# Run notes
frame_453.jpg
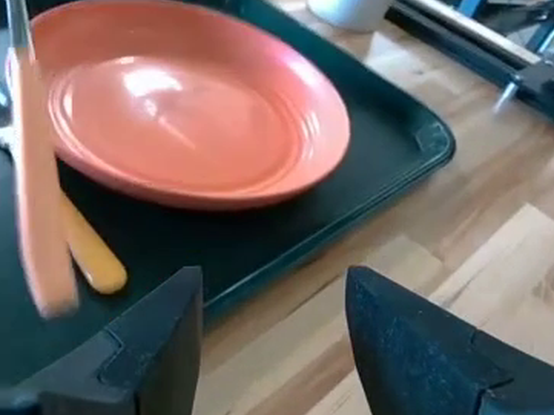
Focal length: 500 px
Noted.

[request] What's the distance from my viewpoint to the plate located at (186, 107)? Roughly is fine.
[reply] roughly 390 millimeters
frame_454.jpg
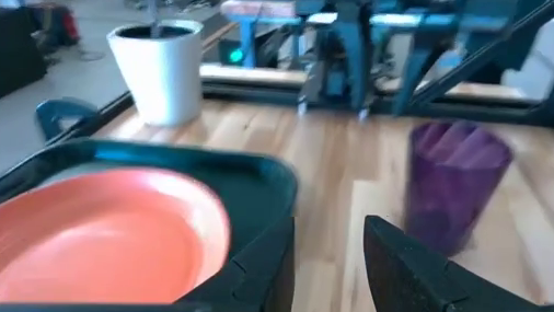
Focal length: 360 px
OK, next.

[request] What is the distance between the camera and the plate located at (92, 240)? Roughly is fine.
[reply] roughly 369 millimeters
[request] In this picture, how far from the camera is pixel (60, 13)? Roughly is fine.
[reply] roughly 4111 millimeters
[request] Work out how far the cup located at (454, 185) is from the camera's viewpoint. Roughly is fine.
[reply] roughly 284 millimeters
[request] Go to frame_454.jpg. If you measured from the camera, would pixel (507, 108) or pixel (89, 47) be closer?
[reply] pixel (507, 108)
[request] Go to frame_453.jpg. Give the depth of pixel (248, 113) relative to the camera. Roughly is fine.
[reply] roughly 410 millimeters
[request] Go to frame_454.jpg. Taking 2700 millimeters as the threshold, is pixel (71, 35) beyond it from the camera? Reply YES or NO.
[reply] YES
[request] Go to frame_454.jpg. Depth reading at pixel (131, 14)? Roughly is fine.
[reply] roughly 5337 millimeters
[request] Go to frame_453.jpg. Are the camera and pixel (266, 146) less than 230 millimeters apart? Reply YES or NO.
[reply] NO
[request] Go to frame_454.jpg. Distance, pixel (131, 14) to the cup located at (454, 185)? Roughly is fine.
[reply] roughly 5893 millimeters
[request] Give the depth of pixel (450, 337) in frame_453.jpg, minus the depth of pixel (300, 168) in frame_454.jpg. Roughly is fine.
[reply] -407 millimeters
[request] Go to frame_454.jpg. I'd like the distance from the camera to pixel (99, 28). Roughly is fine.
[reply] roughly 5000 millimeters
